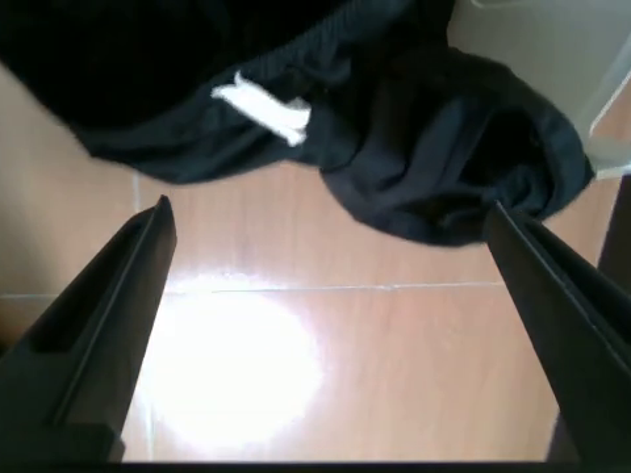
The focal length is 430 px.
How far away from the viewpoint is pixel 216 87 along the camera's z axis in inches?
9.06

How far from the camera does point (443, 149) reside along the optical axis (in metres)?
0.302

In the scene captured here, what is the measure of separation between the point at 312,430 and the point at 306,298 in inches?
9.10

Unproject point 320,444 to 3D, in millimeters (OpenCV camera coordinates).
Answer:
(8, 354, 727)

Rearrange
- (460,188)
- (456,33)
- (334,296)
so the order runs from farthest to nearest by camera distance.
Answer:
(334,296) > (456,33) > (460,188)

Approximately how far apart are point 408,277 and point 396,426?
0.876 ft

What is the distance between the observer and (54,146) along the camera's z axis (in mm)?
555

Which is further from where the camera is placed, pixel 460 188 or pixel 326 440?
pixel 326 440

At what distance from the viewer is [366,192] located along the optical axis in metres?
0.353

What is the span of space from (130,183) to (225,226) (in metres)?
0.144

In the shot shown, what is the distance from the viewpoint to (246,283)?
2.143 feet

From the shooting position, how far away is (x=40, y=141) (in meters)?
0.549

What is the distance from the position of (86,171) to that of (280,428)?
0.500 meters

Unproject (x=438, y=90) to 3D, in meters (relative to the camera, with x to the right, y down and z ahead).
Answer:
(0.089, -0.106, 0.311)

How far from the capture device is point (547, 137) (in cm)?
30.0

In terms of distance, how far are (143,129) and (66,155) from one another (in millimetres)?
394

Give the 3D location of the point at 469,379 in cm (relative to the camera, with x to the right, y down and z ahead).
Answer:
(27.3, 25.2, 76.5)

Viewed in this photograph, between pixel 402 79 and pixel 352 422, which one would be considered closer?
pixel 402 79

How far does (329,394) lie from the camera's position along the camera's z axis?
28.11 inches

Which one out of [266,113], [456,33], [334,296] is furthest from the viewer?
[334,296]

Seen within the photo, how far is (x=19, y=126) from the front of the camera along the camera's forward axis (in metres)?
0.540

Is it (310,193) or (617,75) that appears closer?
(617,75)

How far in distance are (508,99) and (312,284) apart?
438mm
